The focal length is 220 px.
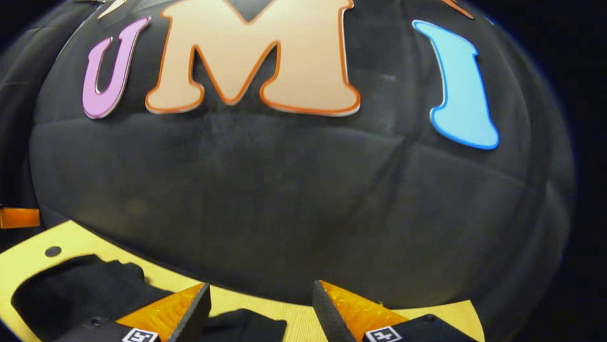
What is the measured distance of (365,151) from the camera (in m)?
0.364

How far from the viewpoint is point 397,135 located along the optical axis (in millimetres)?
362

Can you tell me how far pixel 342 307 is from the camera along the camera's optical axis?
92 mm

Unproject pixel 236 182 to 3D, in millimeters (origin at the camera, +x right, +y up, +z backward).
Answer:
(-116, -20, -365)

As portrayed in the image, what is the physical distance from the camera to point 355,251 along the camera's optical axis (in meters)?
0.382

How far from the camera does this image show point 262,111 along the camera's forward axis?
351 mm

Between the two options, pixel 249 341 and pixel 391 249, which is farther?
pixel 391 249

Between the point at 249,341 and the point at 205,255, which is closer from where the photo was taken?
the point at 249,341

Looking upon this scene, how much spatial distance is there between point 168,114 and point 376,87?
0.383 meters

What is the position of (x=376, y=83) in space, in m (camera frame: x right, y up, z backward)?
(0.138, 0.184, -0.350)

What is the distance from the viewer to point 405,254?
0.390 m

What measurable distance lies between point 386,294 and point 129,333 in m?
0.502

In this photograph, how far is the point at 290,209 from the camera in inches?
14.65

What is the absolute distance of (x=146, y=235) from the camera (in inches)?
14.39

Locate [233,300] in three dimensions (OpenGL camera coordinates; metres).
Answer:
(-0.115, -0.257, -0.302)

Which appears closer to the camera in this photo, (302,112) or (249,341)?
(249,341)

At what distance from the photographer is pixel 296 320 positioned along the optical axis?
0.274 metres

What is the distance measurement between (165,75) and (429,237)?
65.3cm

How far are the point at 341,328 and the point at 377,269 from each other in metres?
0.376

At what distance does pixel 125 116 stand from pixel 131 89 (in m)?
0.070

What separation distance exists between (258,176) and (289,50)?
10.64 inches
